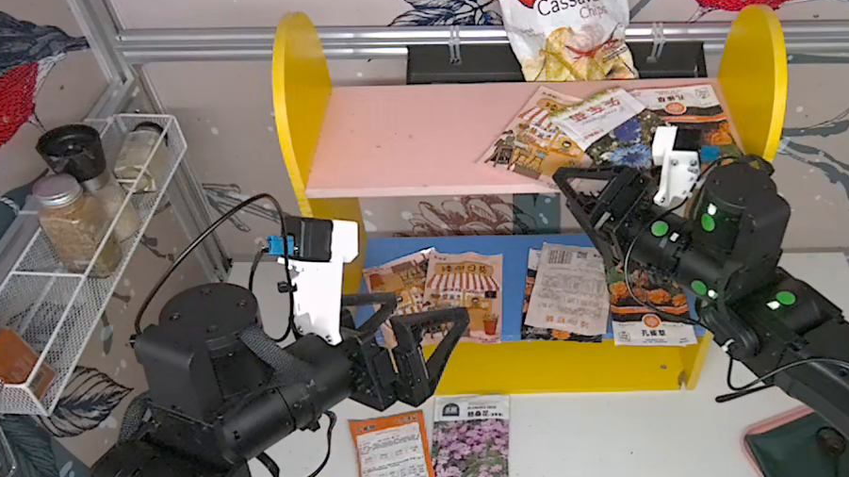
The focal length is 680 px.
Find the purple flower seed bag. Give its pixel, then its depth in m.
(469, 435), 0.995 m
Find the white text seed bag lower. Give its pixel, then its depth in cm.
(568, 296), 97.8 cm
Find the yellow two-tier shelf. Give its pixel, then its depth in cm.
(440, 227), 124.5 cm
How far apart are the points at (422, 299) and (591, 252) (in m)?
0.26
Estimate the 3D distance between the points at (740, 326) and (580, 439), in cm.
47.2
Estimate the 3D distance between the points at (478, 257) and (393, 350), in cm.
53.4
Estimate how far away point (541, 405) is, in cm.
104.9
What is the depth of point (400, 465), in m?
0.97
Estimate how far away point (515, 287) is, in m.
1.00
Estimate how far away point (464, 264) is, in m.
1.01
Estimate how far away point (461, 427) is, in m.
1.00
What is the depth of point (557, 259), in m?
1.02
